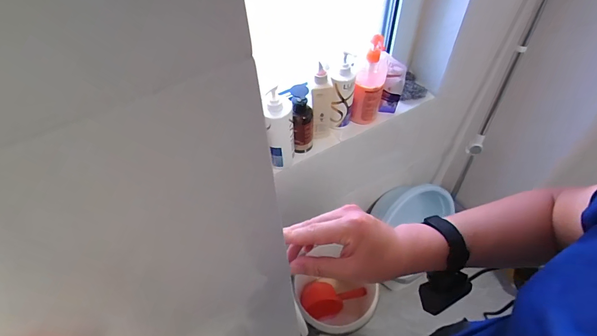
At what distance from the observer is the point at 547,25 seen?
87.7 cm

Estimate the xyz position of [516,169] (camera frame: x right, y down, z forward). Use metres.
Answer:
(0.792, 0.003, 1.213)

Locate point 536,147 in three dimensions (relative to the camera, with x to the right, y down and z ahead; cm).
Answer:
(82.3, -7.3, 115.3)

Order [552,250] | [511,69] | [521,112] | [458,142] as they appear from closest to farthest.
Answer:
[552,250], [511,69], [521,112], [458,142]

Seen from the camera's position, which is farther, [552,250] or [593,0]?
[593,0]

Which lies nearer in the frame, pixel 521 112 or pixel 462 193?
pixel 521 112

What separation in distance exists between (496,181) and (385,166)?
1.330ft

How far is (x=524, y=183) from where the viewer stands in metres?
1.25

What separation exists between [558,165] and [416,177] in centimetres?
47.9

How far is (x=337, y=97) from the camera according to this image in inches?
32.83

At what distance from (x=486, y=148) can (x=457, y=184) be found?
0.703 ft

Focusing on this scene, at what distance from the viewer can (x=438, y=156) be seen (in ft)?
4.37

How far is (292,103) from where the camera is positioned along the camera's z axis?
0.78m

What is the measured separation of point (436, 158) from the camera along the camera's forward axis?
1332 millimetres

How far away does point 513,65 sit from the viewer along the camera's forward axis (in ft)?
3.12

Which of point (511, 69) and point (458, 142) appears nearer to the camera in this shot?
point (511, 69)

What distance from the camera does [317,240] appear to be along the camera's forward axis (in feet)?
1.17

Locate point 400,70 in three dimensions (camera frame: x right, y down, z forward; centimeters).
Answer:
(25.8, -24.3, 83.4)

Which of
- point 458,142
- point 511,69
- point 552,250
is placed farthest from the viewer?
point 458,142

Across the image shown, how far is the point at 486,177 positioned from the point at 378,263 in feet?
3.53

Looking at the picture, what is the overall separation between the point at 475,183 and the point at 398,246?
1.05m

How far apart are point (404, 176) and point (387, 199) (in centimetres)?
21.2

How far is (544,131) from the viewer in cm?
111.2
